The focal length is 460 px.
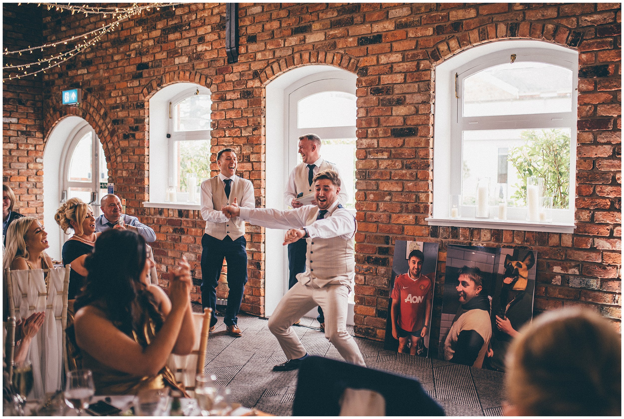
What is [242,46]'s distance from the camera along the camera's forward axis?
458 cm

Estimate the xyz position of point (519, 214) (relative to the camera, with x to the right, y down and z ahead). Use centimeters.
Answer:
(165, 4, 364)

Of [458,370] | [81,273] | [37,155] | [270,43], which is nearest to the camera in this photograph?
[81,273]

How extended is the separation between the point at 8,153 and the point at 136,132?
2.23m

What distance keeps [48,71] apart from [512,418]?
7102mm

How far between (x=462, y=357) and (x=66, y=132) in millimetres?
6139

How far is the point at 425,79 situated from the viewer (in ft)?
11.9

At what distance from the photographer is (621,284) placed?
300 centimetres

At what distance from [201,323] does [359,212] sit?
90.5 inches

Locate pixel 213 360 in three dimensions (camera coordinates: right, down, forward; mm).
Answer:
(-754, 1149, 3492)

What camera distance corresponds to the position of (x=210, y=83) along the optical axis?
4.81m

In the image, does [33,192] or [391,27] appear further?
[33,192]

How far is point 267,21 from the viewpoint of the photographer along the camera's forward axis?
4383mm

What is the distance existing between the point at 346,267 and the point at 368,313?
107cm

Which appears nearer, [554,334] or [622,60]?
[554,334]

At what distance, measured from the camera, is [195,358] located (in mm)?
1838

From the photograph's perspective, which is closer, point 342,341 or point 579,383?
point 579,383

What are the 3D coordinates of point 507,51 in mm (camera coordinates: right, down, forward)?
(1540, -1245, 3617)

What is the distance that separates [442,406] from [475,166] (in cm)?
196

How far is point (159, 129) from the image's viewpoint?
18.1ft

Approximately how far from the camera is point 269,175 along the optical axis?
4629 mm

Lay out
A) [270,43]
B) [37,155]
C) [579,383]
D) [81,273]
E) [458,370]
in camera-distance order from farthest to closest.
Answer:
1. [37,155]
2. [270,43]
3. [458,370]
4. [81,273]
5. [579,383]

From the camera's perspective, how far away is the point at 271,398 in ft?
9.37
